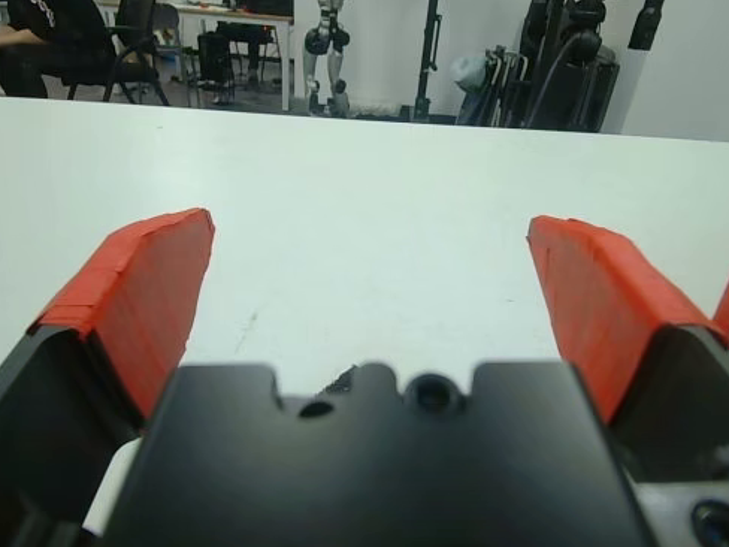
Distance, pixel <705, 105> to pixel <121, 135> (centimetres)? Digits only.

279.0

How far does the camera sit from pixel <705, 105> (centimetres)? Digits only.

226.9

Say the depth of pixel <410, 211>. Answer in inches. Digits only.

15.2

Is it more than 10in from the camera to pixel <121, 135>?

yes

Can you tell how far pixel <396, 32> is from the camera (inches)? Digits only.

110.6

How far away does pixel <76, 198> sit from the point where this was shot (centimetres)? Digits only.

37.5

